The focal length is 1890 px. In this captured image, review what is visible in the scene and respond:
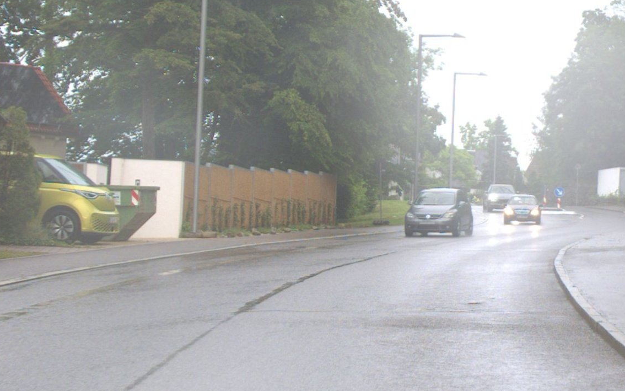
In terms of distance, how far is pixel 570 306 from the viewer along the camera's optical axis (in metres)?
22.4

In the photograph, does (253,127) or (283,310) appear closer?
(283,310)

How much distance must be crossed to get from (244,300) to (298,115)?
142ft

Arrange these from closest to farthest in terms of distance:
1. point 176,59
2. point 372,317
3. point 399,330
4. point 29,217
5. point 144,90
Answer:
point 399,330 → point 372,317 → point 29,217 → point 176,59 → point 144,90

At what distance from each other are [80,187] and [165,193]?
411cm

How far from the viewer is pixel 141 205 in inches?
1660

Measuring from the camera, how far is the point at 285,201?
191 feet

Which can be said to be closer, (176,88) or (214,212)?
(214,212)

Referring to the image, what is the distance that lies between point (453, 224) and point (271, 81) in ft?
24.2

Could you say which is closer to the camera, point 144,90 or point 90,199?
point 90,199

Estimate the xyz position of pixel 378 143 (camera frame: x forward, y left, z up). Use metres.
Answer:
(73.24, -2.58, 2.02)

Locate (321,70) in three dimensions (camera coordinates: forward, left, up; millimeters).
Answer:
(65139, -286, 4275)

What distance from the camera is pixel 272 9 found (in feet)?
201

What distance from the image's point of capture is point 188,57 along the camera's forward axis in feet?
194

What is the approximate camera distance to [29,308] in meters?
20.8

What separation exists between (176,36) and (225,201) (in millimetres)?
10209

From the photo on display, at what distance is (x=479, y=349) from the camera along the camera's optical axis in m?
16.8

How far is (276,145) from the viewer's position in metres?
69.0

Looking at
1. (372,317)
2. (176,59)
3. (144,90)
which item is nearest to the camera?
(372,317)

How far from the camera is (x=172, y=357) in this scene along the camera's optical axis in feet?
50.8

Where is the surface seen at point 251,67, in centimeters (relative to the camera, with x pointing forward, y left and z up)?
(6636, 215, 447)

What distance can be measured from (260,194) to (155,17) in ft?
33.6

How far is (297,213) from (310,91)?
19.1 feet
